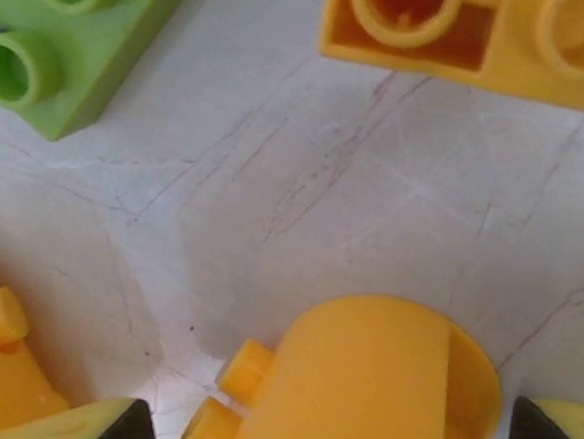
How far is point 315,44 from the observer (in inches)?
2.90

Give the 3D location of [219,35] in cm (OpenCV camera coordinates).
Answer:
(-1.0, -2.5, 7.7)

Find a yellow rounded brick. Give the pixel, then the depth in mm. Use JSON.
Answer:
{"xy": [351, 431], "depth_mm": 60}

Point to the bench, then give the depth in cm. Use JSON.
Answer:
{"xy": [351, 197], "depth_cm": 8.1}

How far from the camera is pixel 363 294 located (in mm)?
88

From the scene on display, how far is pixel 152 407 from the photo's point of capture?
111mm

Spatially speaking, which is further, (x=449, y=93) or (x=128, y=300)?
(x=128, y=300)

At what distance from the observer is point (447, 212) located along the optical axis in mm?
78

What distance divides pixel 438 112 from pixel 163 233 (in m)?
0.048

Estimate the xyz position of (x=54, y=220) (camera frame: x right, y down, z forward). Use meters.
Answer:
(-0.040, 0.000, 0.098)

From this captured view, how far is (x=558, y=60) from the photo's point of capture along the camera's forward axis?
47mm

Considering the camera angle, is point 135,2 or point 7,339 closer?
point 135,2

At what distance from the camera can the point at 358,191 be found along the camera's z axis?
0.081 m

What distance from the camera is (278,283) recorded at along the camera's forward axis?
3.58 inches

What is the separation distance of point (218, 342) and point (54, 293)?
1.25 inches

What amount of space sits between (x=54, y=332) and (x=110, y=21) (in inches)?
2.55

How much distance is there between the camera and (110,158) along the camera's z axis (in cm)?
9.0

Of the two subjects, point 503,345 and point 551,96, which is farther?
point 503,345
